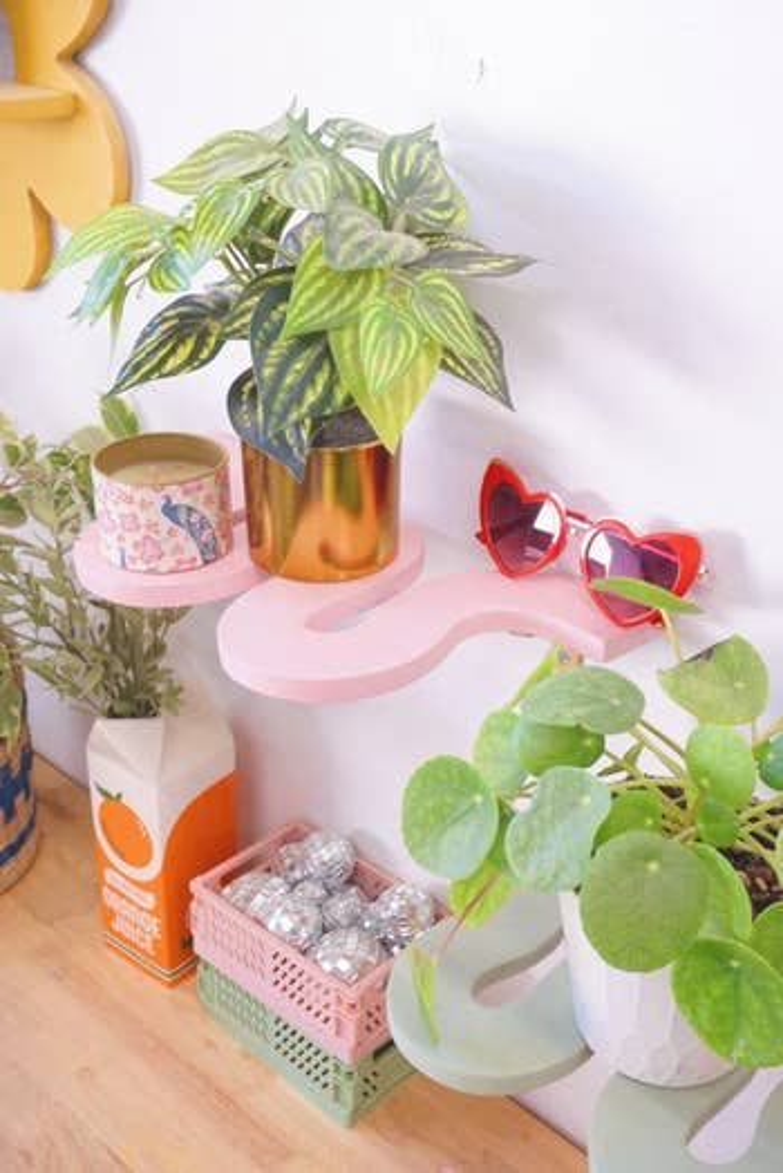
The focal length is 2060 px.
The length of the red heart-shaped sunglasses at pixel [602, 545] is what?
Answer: 14 cm.
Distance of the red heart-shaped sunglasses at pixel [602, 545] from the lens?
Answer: 130 cm.
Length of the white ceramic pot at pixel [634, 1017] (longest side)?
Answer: 13 cm.
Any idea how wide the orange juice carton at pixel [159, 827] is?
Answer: 11 cm.
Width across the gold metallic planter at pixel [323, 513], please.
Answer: 10 cm.
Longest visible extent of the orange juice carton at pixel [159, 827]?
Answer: 22 cm.
